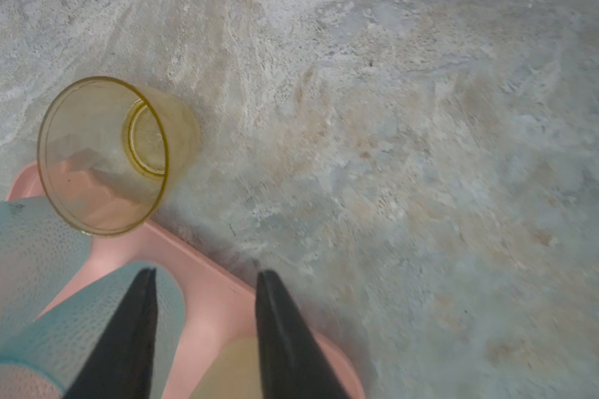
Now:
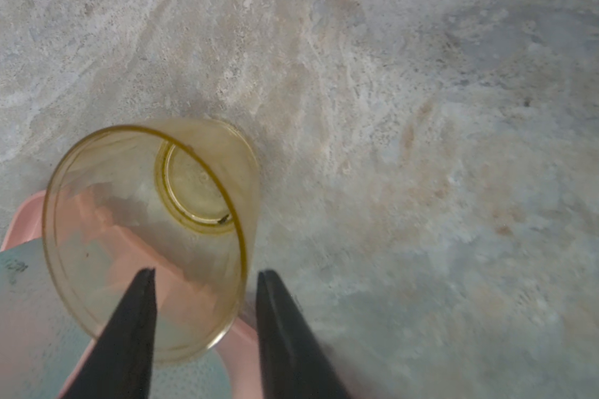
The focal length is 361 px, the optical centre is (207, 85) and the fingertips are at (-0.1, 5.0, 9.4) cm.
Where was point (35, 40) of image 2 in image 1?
[29, 45]
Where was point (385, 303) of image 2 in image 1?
[292, 220]
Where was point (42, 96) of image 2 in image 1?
[34, 89]
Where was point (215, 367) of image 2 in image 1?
[172, 286]
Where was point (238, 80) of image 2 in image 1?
[181, 64]
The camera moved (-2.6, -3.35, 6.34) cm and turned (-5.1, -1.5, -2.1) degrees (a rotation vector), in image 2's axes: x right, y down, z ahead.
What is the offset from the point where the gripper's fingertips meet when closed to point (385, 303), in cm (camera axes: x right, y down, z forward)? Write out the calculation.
Match in image 1: (292, 220)
Lens distortion: small
Without the rotation = (292, 220) rotated by (5.1, 1.5, 2.1) degrees = (295, 188)
Disparity in y = 188 - 303 = -115 px
Pixels from centre = 188 - 85 = 103 px
Depth = (focal length * move down - pixels from centre * move ahead) / disparity = (361 * (-3.35) - 103 * 6.34) / (-115) = (-1209.35 - 653.02) / (-115) = -1862.37 / (-115) = 16.2 cm
Right of the camera ~ 8.1 cm
Down from the camera ~ 9.2 cm
From the fingertips = (right, down, depth) - fingertips = (8.1, 9.2, 16.2) - (-0.1, 5.0, 9.4) = (8.2, 4.2, 6.8) cm
Between the fingers? no
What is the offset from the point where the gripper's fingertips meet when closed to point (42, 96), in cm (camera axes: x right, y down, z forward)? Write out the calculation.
Match in image 1: (34, 89)
Lens distortion: small
Without the rotation = (34, 89) rotated by (5.1, 1.5, 2.1) degrees = (45, 51)
Disparity in y = 51 - 96 = -45 px
Pixels from centre = 51 - 85 = -34 px
Depth = (focal length * move down - pixels from centre * move ahead) / disparity = (361 * (-3.35) - (-34) * 6.34) / (-45) = (-1209.35 - (-215.56)) / (-45) = -993.79 / (-45) = 22.1 cm
Right of the camera = (x - centre x) * depth / focal length = (42 - 207) * 22.1 / 361 = -10.1 cm
Down from the camera = (y - centre y) * depth / focal length = (96 - 85) * 22.1 / 361 = 0.7 cm
From the fingertips = (right, down, depth) - fingertips = (-10.1, 0.7, 22.1) - (-0.1, 5.0, 9.4) = (-10.0, -4.3, 12.7) cm
Between the fingers? no
